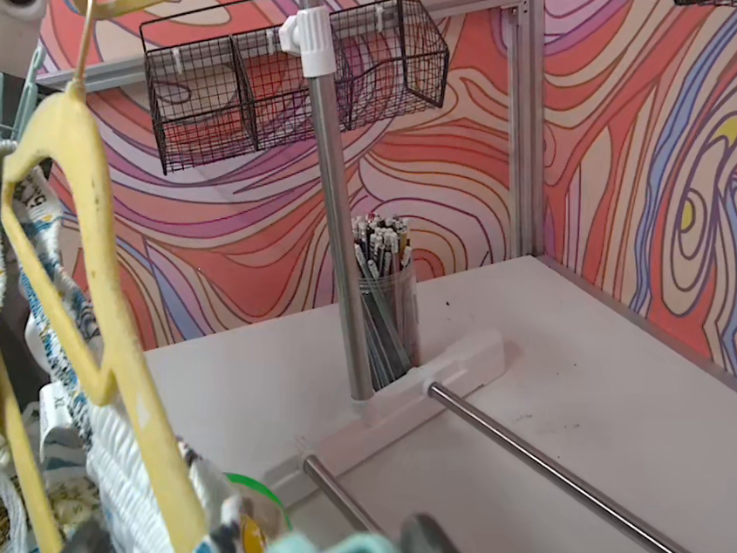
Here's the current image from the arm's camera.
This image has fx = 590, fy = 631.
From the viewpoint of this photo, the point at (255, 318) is 36.6 in away.
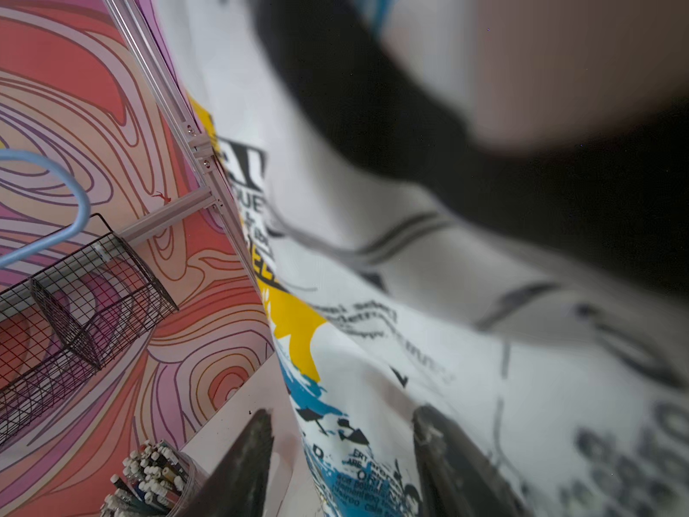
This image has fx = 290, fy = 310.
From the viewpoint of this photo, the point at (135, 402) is 21.6 in away.
